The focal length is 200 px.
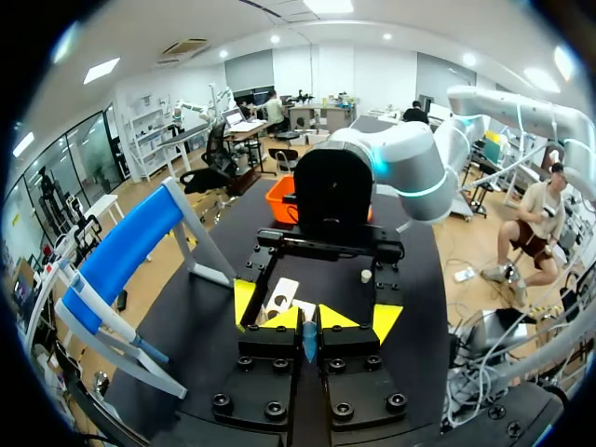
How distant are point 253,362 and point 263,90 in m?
6.188

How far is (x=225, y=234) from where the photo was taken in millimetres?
564

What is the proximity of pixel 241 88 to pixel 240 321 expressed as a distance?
6528 mm

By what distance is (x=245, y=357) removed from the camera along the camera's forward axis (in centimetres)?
7.1

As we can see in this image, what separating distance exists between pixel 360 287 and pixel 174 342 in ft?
1.441

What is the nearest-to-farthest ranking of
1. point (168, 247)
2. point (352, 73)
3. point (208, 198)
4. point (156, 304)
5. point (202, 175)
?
point (156, 304)
point (202, 175)
point (168, 247)
point (208, 198)
point (352, 73)

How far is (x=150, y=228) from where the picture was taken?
0.235m

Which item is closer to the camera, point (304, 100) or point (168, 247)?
point (168, 247)

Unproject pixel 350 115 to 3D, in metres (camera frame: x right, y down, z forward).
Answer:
(0.857, -2.393, 3.423)

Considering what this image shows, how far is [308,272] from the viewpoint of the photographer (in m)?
0.458

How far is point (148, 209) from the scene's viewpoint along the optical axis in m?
0.231

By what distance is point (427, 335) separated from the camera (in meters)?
0.314

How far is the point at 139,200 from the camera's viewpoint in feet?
8.116

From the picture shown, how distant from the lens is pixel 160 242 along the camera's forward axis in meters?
1.673

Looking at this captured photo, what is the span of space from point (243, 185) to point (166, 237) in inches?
44.95

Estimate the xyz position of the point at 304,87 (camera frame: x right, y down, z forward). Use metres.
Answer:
(-0.082, -3.756, 4.066)

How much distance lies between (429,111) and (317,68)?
2.942 m

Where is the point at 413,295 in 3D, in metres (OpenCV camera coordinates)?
(0.242, 0.143, 0.392)

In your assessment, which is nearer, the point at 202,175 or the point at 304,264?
the point at 304,264

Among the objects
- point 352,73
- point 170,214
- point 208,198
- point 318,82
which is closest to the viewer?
point 170,214

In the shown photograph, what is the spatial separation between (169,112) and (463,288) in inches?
232.16

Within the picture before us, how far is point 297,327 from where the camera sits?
9.3 cm

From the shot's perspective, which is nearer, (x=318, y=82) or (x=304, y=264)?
(x=304, y=264)
